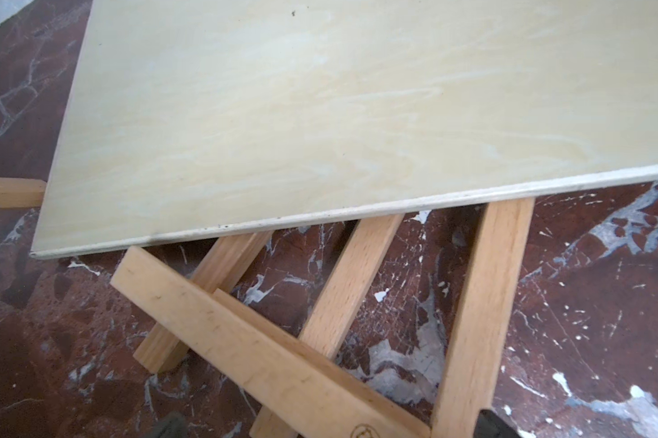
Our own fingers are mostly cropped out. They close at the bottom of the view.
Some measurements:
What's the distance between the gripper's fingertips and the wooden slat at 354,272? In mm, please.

From the end effector fingertips to the wooden slat at 354,272 it is 72mm.

